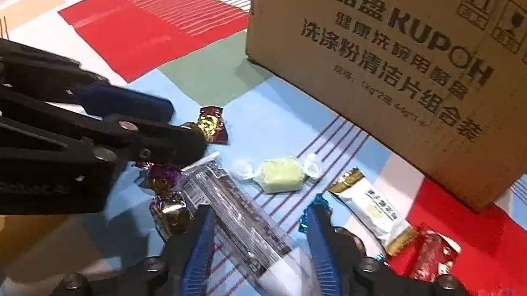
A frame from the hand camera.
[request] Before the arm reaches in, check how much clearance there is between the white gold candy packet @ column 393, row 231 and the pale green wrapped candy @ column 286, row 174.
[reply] 1.7 centimeters
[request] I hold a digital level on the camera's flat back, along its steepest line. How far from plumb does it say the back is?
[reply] 51°
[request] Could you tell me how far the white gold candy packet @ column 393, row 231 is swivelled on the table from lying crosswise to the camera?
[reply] 56°
